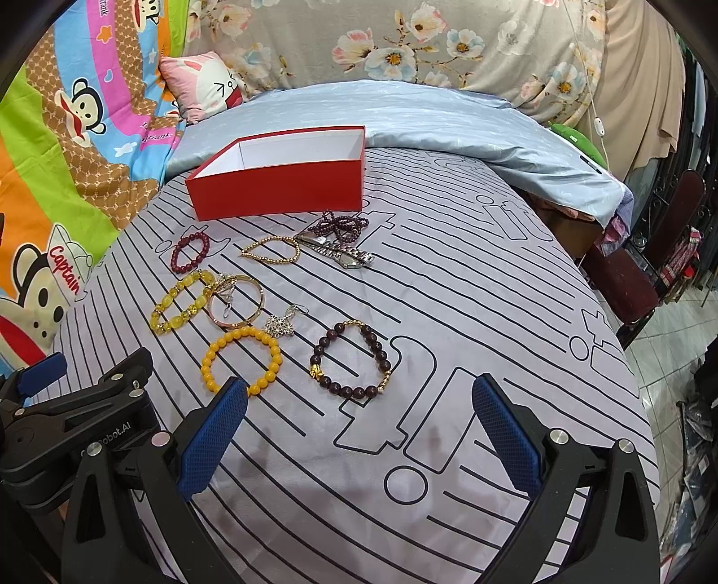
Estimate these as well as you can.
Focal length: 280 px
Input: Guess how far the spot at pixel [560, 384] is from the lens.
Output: 0.172m
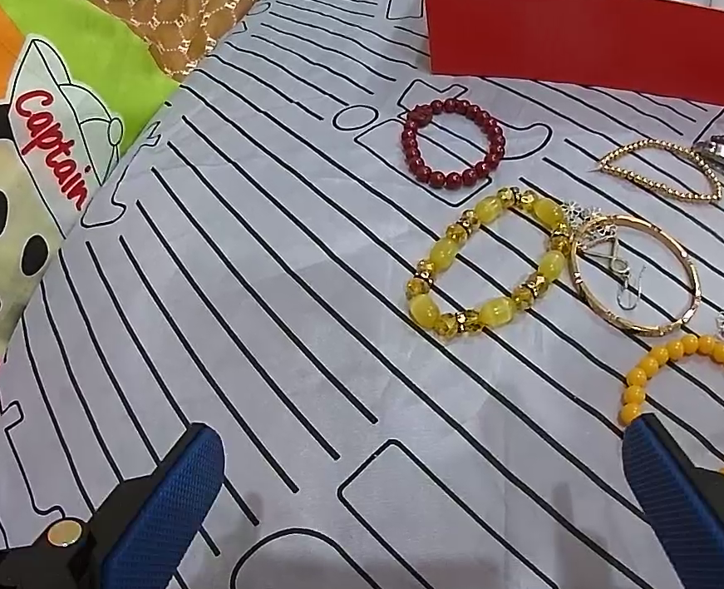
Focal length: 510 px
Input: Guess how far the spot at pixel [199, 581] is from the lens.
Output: 0.151m
